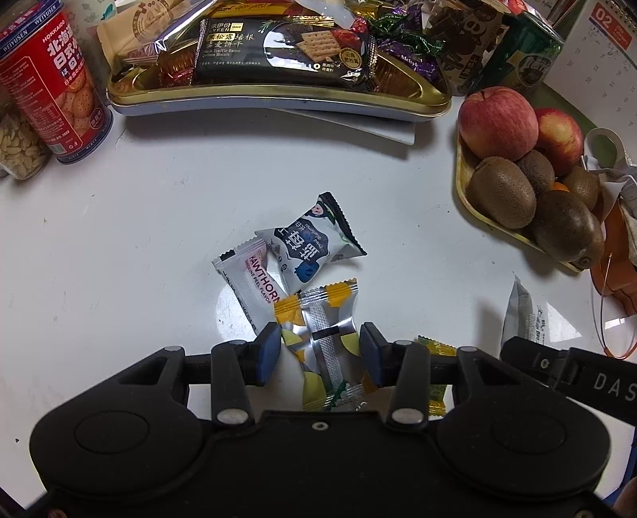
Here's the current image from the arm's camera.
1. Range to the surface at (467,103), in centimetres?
21.8 cm.
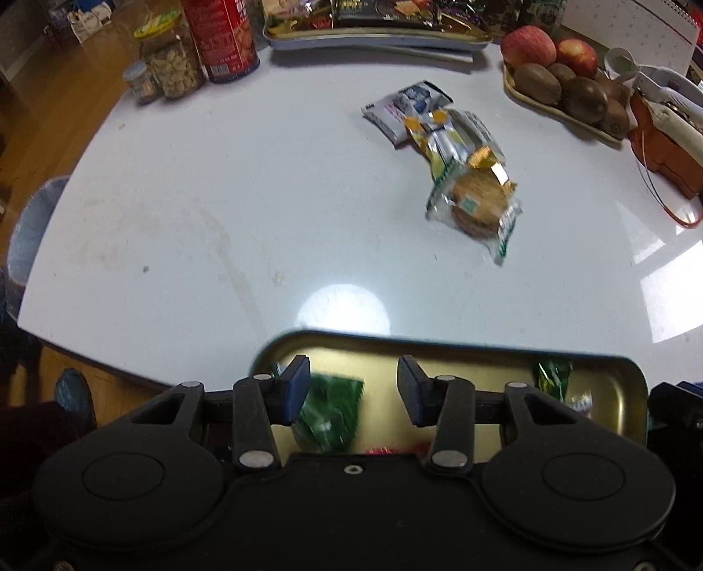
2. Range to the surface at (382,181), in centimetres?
28.5 cm.
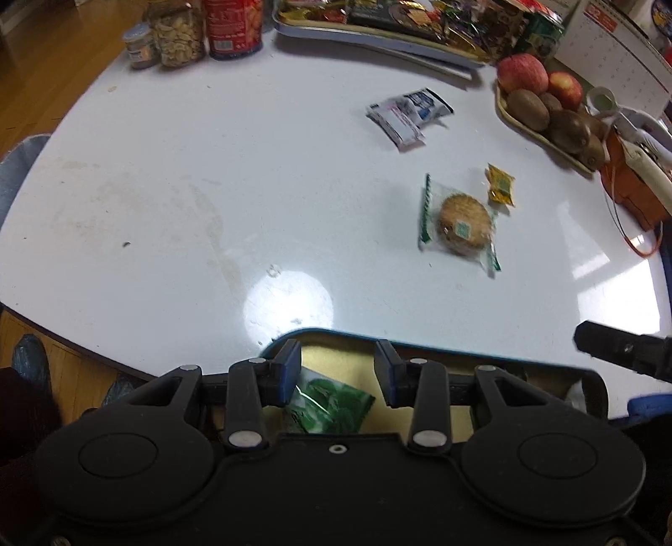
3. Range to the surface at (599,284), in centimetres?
27.8 cm.
